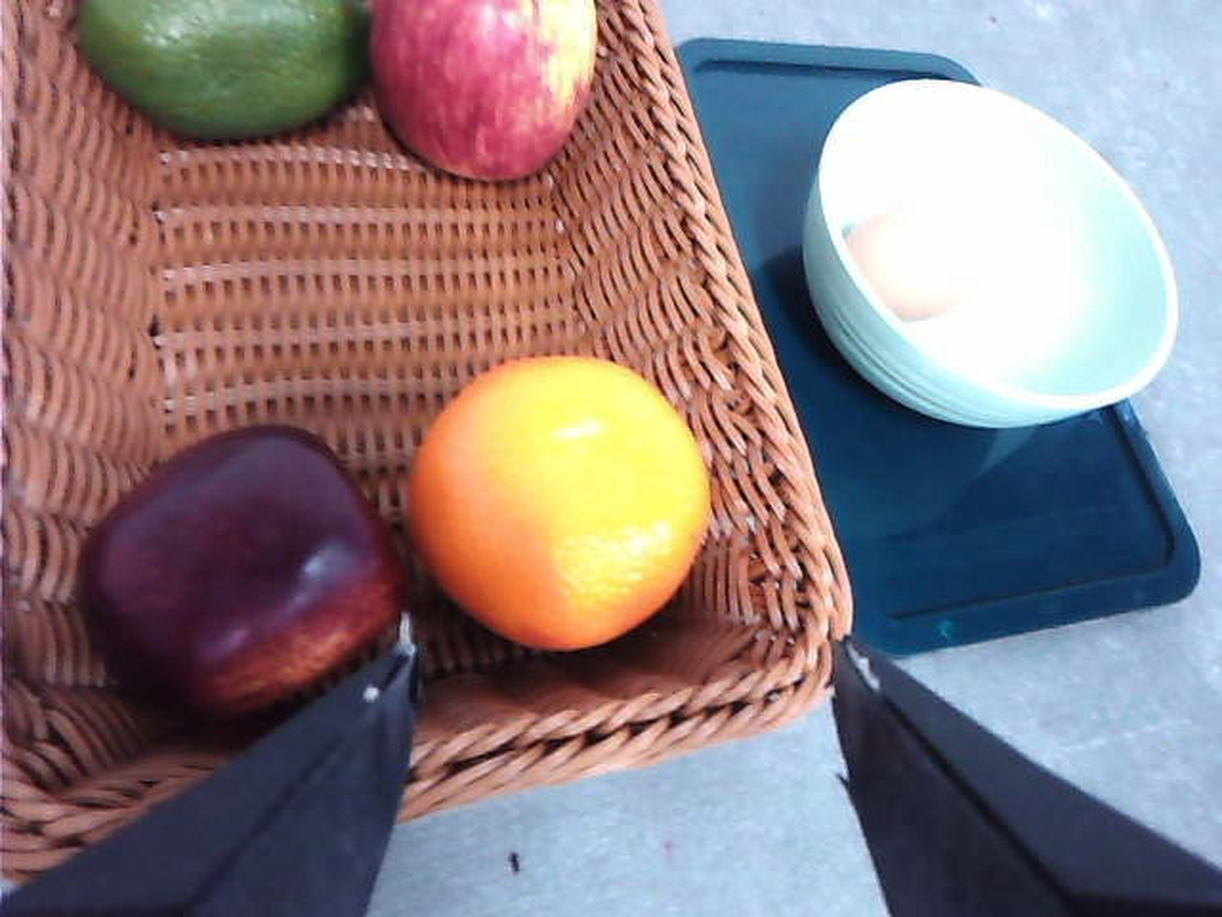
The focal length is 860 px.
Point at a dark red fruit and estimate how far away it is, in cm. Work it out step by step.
Location: (239, 568)
Edges: (157, 469), (308, 685)
Apparent span = sqrt((308 - 157)^2 + (685 - 469)^2) = 264 px
Physical span: about 5.7 cm
Depth = focal length * physical span / apparent span = 860 * 5.7 / 264 = 18.6 cm
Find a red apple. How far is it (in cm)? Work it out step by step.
Location: (482, 75)
Edges: (377, 90), (589, 90)
Apparent span = 589 - 377 = 212 px
Physical span: about 6.7 cm
Depth = focal length * physical span / apparent span = 860 * 6.7 / 212 = 27.2 cm
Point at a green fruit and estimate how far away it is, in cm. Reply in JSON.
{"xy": [224, 56], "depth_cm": 25.1}
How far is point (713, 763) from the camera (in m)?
0.259
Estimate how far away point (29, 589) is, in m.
0.182
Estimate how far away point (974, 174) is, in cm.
35.5
